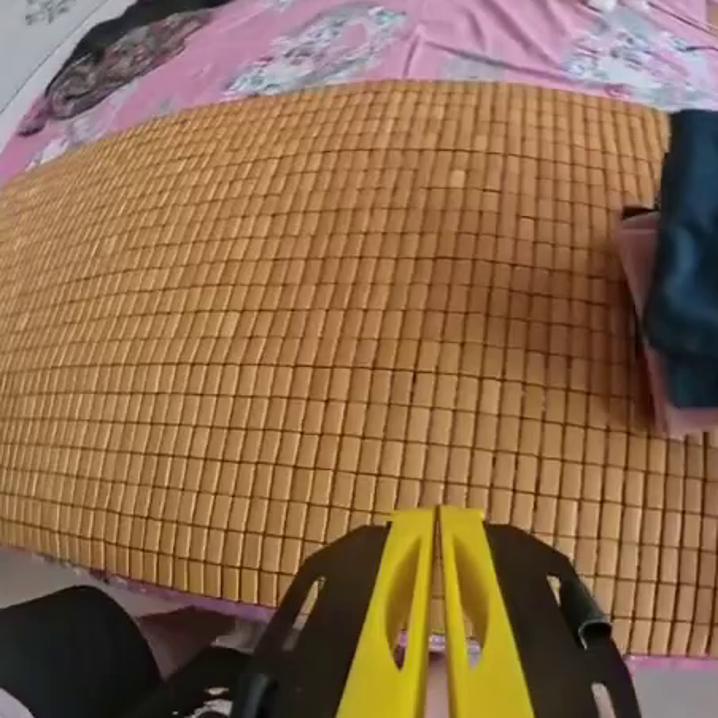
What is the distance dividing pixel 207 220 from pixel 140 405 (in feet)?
0.94

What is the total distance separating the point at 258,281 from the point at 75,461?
34.4 centimetres

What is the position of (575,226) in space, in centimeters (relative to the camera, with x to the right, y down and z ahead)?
(25.7, -18.0, 52.0)

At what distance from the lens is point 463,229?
54.6 cm

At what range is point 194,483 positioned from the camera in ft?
1.61

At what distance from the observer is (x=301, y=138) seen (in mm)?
692

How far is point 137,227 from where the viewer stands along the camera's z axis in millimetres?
699

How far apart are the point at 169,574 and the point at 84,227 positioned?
2.087ft

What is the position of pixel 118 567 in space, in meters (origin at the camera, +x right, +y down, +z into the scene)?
(-0.311, 0.232, 0.477)

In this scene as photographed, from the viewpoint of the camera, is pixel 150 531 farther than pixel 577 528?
Yes

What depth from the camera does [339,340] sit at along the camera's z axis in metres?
0.52

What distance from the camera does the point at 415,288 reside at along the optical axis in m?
0.53

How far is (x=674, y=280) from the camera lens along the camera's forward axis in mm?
312

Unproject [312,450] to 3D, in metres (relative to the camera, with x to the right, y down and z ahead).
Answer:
(-0.051, 0.095, 0.473)

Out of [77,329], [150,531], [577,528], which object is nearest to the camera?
[577,528]

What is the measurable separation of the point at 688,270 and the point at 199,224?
62.1 centimetres

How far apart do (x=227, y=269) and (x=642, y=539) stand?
0.60m

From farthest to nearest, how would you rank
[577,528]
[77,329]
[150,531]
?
1. [77,329]
2. [150,531]
3. [577,528]

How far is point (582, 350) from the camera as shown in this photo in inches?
17.66

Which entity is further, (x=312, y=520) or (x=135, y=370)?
(x=135, y=370)

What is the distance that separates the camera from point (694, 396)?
1.088 feet

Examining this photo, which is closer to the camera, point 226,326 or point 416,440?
point 416,440

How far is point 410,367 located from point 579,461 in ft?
0.66
